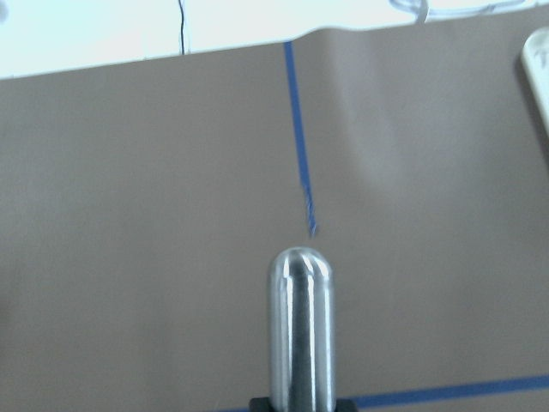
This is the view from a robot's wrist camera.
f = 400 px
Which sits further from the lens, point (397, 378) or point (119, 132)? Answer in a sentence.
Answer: It would be point (119, 132).
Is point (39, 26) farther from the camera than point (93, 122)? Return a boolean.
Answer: true
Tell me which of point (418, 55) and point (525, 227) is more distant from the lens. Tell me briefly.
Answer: Probably point (418, 55).
